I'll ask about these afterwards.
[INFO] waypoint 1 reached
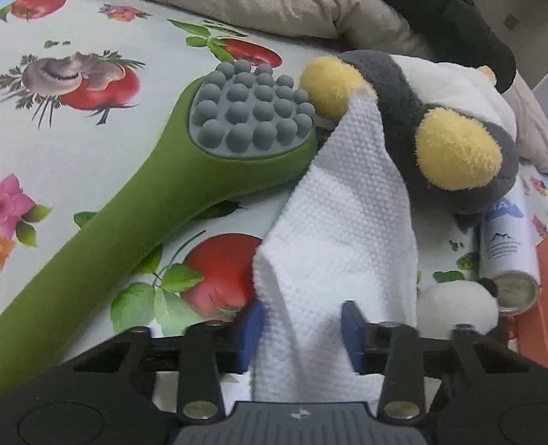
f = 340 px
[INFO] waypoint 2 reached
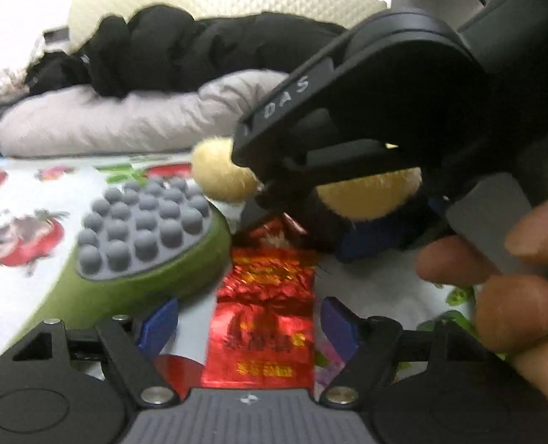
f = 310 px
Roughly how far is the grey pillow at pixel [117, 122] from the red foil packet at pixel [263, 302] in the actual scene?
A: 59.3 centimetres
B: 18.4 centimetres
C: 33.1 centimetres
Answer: C
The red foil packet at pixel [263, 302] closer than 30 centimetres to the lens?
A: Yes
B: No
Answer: A
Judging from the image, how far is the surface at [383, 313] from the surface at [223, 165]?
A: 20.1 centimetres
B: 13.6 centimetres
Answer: B
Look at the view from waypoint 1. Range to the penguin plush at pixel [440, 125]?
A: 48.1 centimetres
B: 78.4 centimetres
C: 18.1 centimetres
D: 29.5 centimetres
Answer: C
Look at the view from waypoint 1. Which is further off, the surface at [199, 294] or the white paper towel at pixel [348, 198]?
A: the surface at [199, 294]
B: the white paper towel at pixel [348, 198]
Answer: B
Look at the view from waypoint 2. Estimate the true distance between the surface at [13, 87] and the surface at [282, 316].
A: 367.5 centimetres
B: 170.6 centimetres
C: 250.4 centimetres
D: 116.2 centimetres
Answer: B
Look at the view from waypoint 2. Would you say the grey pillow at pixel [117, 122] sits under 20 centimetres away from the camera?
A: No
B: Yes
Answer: A
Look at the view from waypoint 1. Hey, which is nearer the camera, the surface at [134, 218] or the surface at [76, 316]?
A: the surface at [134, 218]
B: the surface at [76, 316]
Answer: B
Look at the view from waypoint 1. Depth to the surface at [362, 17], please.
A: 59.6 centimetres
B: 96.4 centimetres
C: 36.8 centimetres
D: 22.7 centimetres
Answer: C
